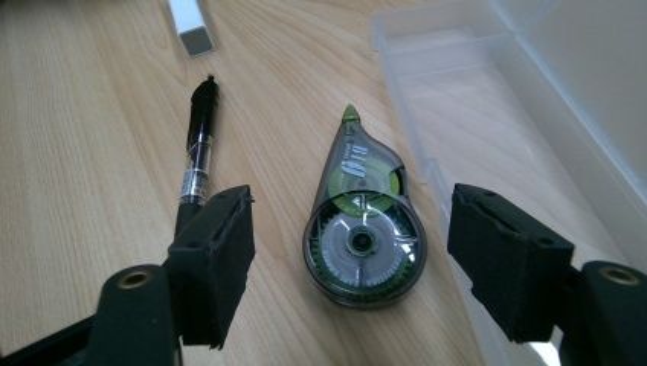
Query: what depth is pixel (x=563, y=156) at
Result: 16.0 centimeters
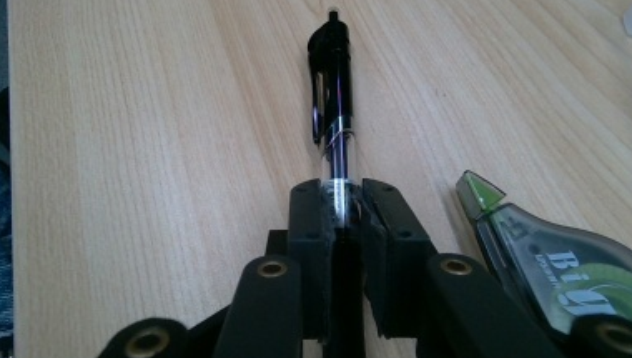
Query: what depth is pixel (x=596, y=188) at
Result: 12.0 centimeters
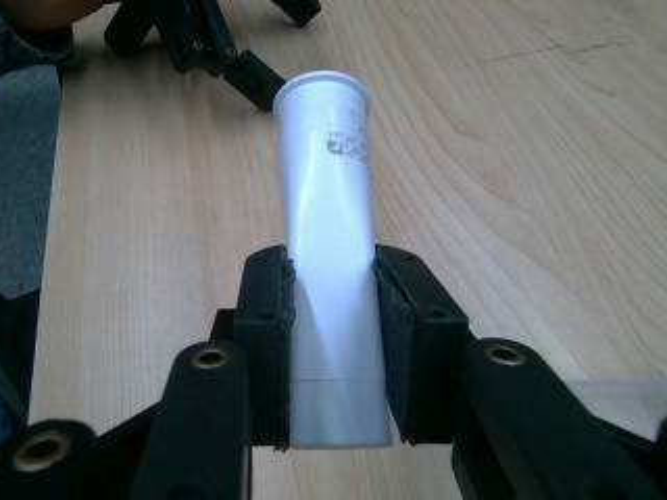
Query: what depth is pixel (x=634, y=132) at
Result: 28.6 centimeters
